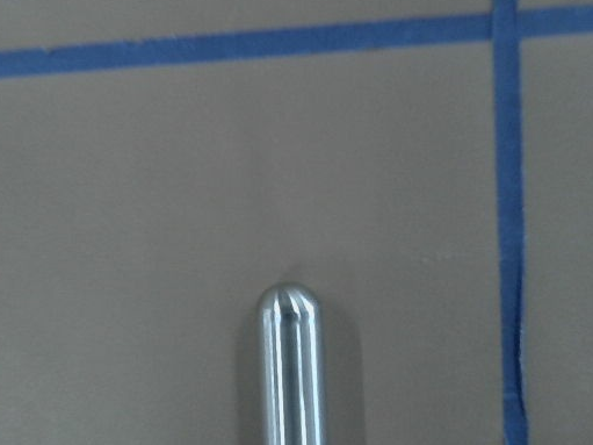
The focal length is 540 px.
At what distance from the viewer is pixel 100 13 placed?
0.20 metres

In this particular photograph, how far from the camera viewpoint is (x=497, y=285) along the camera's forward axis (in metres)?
0.20

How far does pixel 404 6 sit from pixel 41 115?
14.0 centimetres

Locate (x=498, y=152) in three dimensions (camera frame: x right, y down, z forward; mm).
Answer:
(74, -26, 202)

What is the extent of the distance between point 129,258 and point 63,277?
2.7cm

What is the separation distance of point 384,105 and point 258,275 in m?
0.08

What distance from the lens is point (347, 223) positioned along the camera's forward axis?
20.3 cm

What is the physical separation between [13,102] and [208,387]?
0.13 meters

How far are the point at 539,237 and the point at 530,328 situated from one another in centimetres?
3.4

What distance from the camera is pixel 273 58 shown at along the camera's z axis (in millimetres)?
199

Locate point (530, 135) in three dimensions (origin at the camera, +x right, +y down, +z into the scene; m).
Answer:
(0.086, -0.032, 0.201)

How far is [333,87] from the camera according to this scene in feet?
0.66

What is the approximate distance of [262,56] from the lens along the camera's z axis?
19.9cm

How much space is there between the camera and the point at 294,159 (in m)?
0.20

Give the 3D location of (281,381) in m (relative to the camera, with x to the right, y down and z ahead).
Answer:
(-0.006, 0.060, 0.202)

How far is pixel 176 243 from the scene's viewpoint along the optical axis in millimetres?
204

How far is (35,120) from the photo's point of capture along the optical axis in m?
0.20

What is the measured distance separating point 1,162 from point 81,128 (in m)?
0.03
